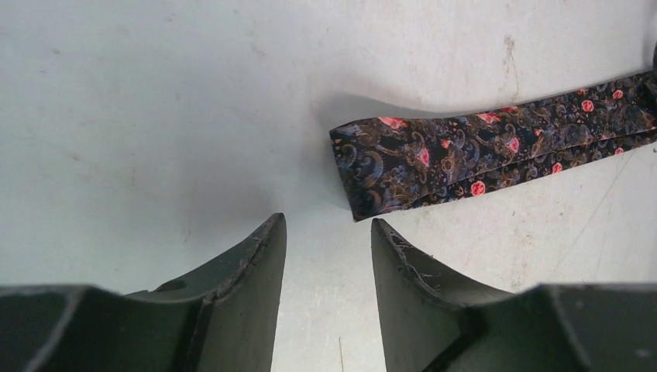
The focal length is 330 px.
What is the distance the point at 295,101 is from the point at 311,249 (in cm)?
7.2

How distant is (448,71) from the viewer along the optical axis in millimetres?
196

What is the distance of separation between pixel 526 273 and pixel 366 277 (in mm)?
146

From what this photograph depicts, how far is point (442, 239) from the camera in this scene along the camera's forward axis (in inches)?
8.12

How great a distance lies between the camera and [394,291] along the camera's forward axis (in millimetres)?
95

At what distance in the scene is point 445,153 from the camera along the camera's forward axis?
0.180 m

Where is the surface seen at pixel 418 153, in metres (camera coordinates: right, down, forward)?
(0.043, -0.016, 0.164)

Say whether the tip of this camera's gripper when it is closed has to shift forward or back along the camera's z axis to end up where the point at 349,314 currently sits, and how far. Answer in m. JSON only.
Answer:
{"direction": "forward", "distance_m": 0.030}

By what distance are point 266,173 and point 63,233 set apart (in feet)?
0.255

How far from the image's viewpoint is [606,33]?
0.270m

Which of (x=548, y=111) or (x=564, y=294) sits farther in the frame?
(x=548, y=111)

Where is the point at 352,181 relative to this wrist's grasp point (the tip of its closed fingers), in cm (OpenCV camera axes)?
(1.2, -2.0, 0.1)

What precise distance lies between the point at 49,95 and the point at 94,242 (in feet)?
0.177

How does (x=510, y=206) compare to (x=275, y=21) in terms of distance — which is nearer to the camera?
(x=275, y=21)

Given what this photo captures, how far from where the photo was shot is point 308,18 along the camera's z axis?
0.154 metres

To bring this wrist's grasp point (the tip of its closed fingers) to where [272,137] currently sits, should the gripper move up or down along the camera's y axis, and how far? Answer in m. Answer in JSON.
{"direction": "up", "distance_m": 0.040}

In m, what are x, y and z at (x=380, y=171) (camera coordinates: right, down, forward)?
(0.021, -0.007, 0.146)

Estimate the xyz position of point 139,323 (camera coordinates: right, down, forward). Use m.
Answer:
(-0.025, 0.018, 0.044)

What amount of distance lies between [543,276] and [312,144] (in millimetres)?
222

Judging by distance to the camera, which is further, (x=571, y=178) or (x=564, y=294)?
(x=571, y=178)

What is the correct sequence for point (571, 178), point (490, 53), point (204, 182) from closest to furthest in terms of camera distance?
point (204, 182) < point (490, 53) < point (571, 178)

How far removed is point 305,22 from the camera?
15.4 cm

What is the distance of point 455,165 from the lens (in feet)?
0.602

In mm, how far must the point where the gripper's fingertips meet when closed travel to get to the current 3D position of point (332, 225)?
21

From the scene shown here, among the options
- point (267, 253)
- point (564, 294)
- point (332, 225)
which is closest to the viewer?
point (564, 294)

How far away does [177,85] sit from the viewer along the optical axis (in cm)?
13.2

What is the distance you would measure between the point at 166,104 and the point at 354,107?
86mm
